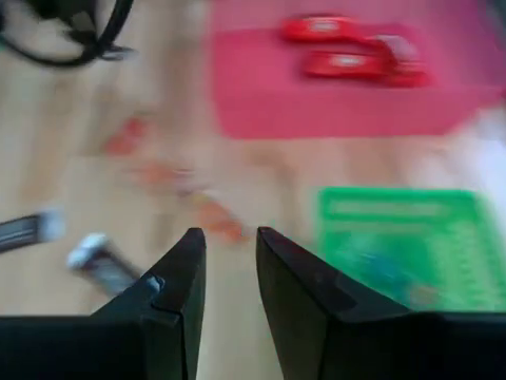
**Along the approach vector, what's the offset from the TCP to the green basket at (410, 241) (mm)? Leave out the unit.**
141

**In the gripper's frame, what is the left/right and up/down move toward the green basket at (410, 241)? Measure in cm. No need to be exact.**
15 to the right, then 8 down

